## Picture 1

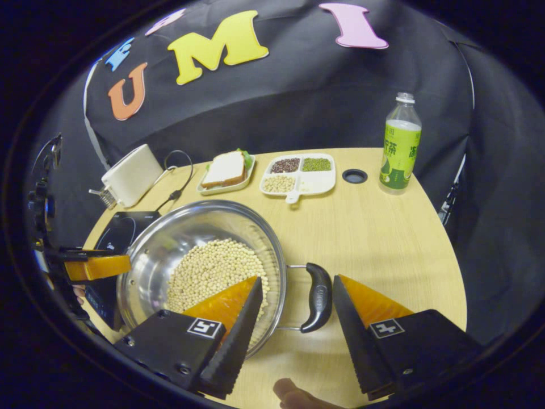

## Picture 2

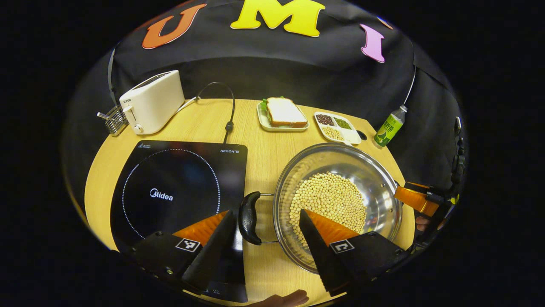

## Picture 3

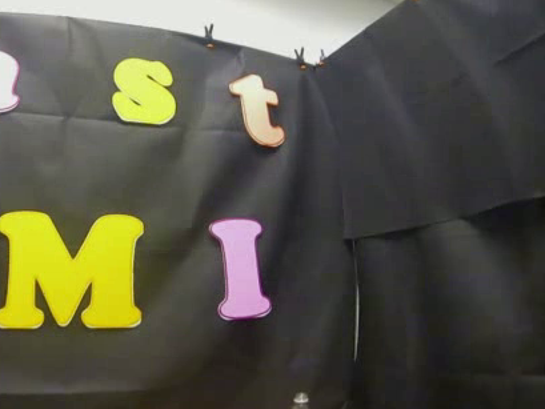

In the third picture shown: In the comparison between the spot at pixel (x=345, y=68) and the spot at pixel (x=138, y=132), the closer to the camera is the spot at pixel (x=138, y=132).
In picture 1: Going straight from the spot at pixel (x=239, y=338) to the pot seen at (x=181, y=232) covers 25.5 cm.
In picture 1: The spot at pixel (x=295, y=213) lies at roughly 32.2 cm from the camera.
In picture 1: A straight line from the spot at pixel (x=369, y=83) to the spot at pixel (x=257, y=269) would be 62.6 cm long.
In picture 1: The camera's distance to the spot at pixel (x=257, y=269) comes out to 22.8 cm.
